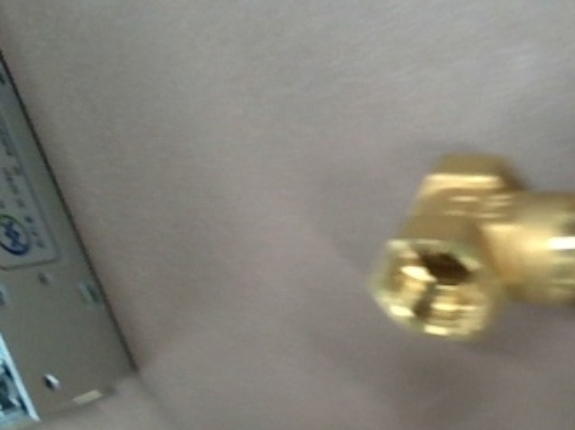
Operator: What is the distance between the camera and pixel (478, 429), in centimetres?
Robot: Pixel (478, 429) is at a depth of 16 cm.
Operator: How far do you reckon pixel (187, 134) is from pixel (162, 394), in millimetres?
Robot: Pixel (187, 134) and pixel (162, 394) are 72 mm apart.
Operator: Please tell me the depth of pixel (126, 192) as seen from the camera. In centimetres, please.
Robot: From the lens, pixel (126, 192) is about 19 cm away.
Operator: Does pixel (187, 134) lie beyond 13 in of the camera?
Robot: No
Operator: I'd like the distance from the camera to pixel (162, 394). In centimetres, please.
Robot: The depth of pixel (162, 394) is 19 cm.
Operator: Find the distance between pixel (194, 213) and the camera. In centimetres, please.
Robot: From the viewpoint of this photo, pixel (194, 213) is 18 cm away.
